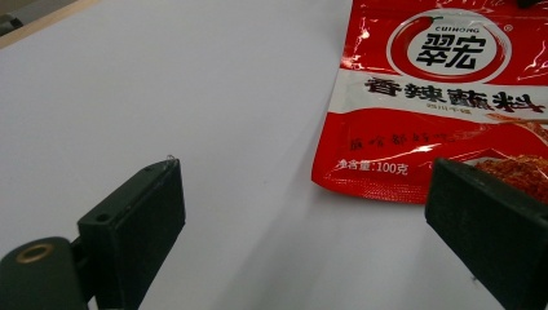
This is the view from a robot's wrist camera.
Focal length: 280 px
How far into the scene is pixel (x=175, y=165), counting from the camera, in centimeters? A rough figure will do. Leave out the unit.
9
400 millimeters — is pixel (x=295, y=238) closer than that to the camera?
Yep.
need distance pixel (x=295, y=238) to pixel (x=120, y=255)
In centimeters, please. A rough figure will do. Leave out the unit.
10
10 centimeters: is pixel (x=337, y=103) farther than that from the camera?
Yep.
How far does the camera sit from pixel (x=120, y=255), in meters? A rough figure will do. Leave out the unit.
0.06
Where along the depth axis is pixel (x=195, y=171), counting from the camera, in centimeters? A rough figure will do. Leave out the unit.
18
